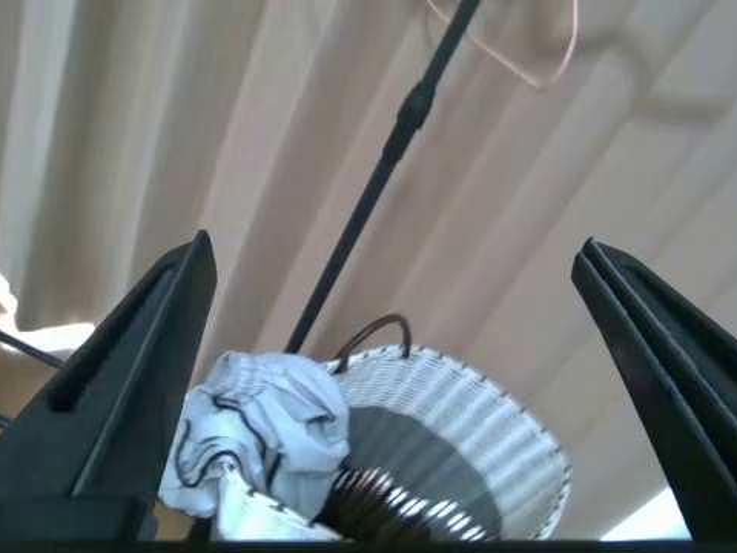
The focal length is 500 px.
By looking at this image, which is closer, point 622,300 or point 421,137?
point 622,300

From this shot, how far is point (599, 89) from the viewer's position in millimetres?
753

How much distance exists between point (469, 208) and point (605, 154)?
0.23 meters

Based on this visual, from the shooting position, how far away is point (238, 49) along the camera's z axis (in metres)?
0.76

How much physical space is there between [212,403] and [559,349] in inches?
28.99

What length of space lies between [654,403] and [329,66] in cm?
74.4

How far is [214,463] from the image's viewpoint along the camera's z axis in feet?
1.71

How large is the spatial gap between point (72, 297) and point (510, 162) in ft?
2.98

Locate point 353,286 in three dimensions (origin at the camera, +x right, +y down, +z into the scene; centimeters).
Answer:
(-2.8, 2.0, 96.8)

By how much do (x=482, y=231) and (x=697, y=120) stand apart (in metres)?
0.36

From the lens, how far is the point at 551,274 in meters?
0.93

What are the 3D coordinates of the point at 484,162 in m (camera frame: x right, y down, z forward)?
(0.190, -0.187, 0.822)

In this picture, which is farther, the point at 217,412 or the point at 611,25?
the point at 611,25

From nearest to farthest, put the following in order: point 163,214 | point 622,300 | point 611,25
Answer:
point 622,300
point 611,25
point 163,214

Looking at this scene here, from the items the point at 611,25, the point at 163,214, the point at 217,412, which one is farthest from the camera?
the point at 163,214

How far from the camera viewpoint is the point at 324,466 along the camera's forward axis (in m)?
0.56

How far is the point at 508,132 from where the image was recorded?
0.80 metres

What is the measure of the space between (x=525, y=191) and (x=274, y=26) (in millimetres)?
475

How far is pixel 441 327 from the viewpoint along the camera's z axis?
39.32 inches

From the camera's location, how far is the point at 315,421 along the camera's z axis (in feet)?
1.89

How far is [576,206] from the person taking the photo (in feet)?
2.80

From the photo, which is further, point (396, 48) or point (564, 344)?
point (564, 344)

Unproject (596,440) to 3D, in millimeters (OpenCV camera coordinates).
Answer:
(503, 361, 1099)
